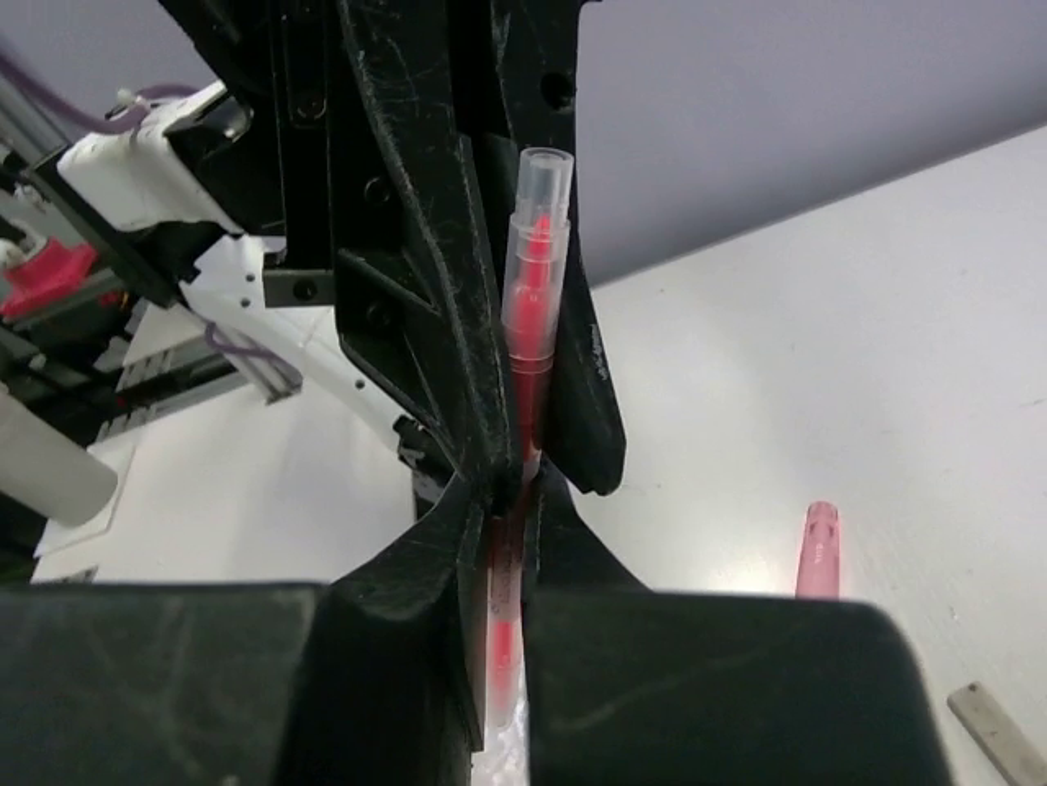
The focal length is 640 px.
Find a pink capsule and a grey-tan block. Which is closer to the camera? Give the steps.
Pink capsule: pixel (818, 554), depth ≈ 44.8 cm
Grey-tan block: pixel (1002, 731), depth ≈ 35.3 cm
Compare the depths: 35.3 < 44.8
Answer: grey-tan block
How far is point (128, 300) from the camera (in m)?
1.175
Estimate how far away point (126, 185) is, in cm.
36.3
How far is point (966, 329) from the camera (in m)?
0.537
